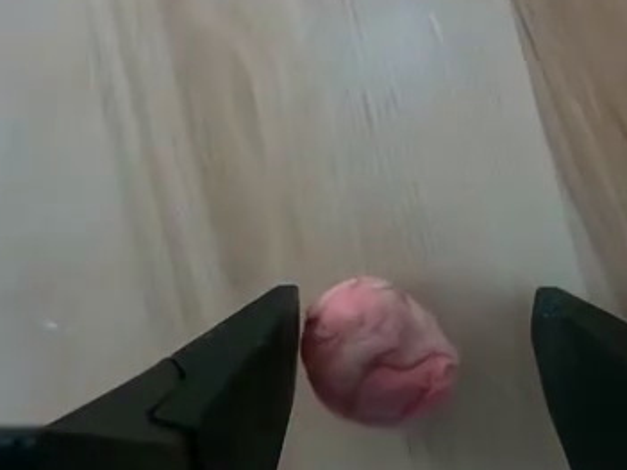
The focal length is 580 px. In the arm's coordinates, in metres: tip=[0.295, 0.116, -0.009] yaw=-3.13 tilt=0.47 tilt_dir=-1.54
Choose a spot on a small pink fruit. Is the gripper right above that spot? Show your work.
Small pink fruit: at (379, 352)
Spot straight below the gripper: (429, 317)
Error right in the image ≈ -0.009 m
Error up in the image ≈ -0.005 m
Image right, in the arm's axes = (cos(yaw), sin(yaw)) = (cos(-3.13), sin(-3.13)) = (-1.000, -0.012)
Image up, in the arm's axes = (-sin(yaw), cos(yaw)) = (0.012, -1.000)
Move = error right × image right + error up × image up = -0.009 × (-1.000, -0.012) + (-0.005) × (0.012, -1.000) = (0.009, 0.005) m
Goal = tip + move = (0.295, 0.116) + (0.009, 0.005) = (0.304, 0.121) m
Length of the move = √(0.009² + 0.005²) = 0.010 m
Lined up (within 0.02 m)? 0.010 < 0.02, so yes
